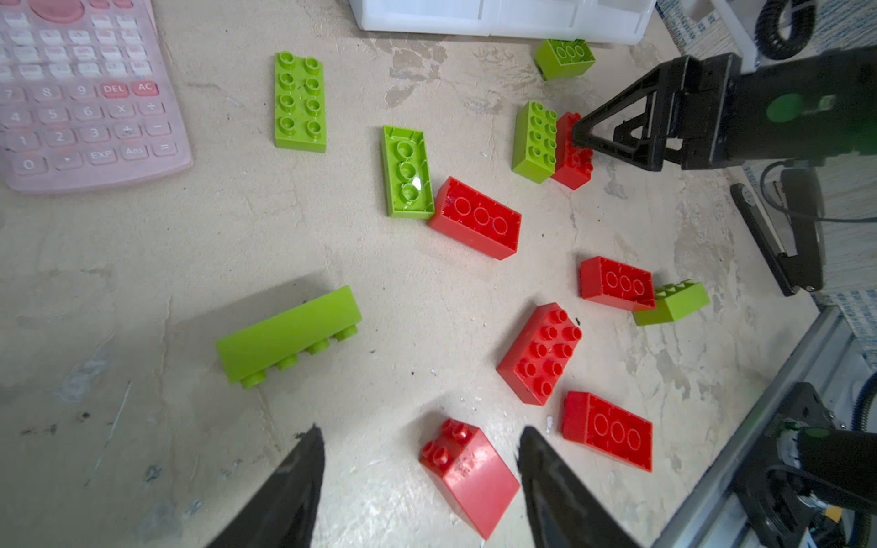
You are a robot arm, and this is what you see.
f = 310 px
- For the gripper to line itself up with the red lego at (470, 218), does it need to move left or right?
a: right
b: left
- a: right
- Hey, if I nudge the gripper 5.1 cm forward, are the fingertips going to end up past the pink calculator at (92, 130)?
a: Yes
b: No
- b: No
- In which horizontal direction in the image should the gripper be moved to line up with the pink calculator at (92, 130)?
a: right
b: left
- b: left
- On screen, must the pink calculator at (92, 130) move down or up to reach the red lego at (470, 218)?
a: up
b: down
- b: down
